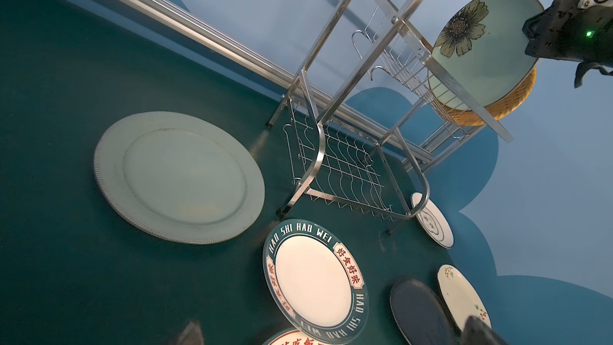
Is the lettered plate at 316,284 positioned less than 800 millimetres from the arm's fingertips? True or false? true
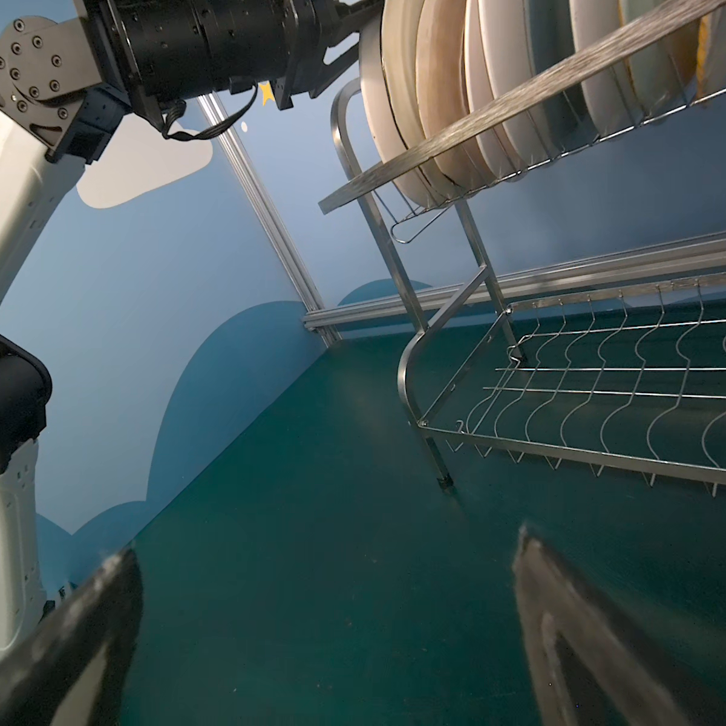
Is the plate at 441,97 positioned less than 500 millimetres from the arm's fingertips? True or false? true
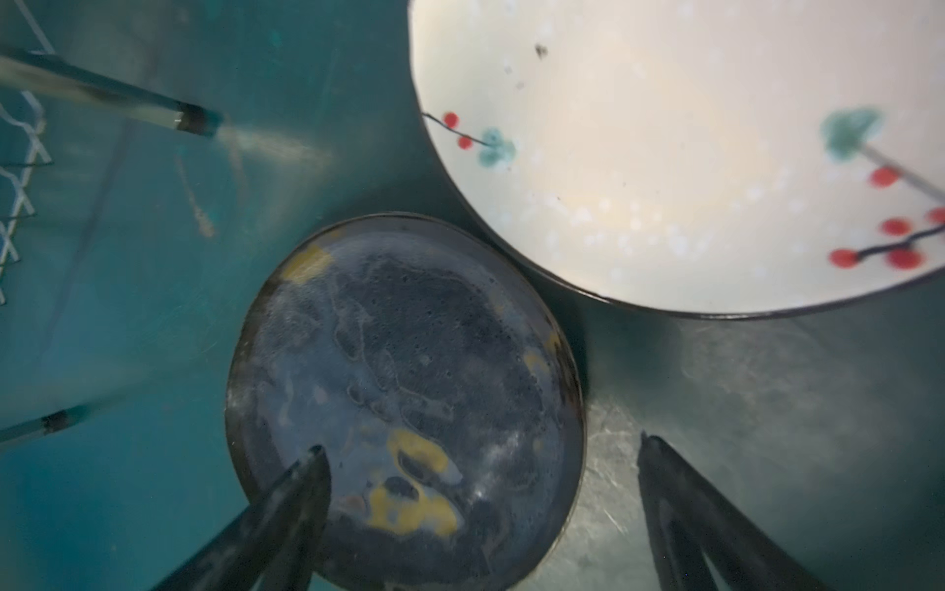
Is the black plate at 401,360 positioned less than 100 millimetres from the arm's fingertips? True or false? true
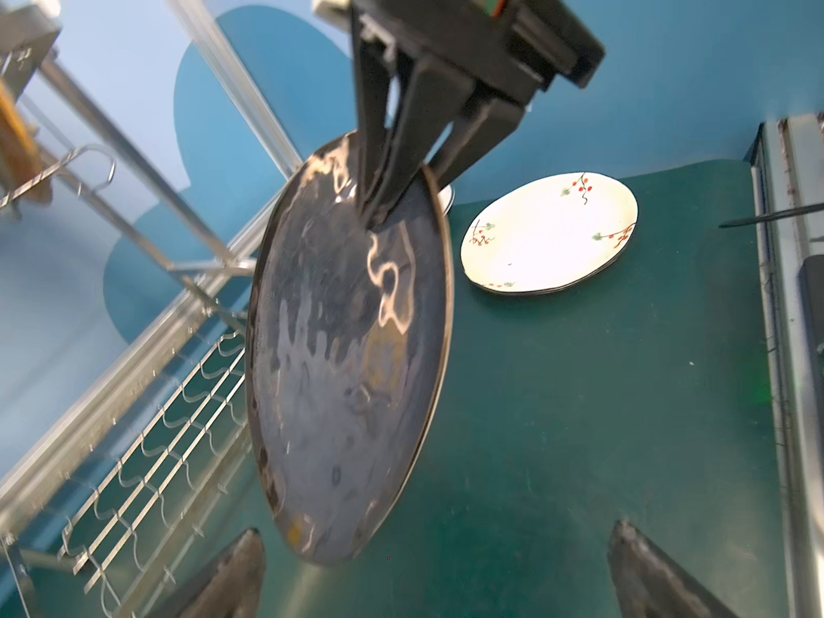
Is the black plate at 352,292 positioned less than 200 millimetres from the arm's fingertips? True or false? true
